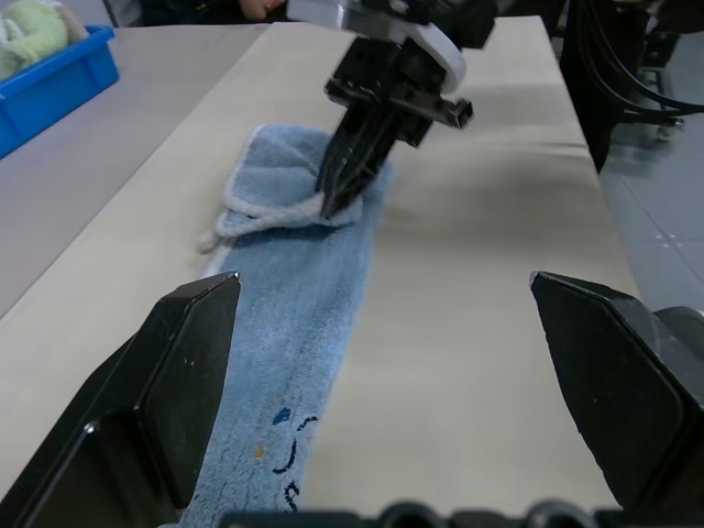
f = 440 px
Could you estimate how far pixel (1, 99) is from the camera? Answer in centimeters. Round it. Just the number. 41
Please report the distance between the lens and pixel (311, 323). Answer in centimeters. Round it. Just the number. 24
In terms of distance to the camera, which is greater: pixel (386, 188) or pixel (265, 436)? pixel (386, 188)
Which of these two is further from the camera: pixel (341, 293), pixel (59, 254)? pixel (59, 254)
Can you estimate how far pixel (341, 293) is from pixel (184, 318)? Answer in centimeters. Round it. Just the number. 19
Looking at this photo, what's the depth of pixel (184, 318)? Answer in centimeters. Round it. Just the number. 7
Roughly how far is pixel (1, 99) from pixel (265, 436) in the actual scene? Answer in centimeters. Round it. Just the number. 43
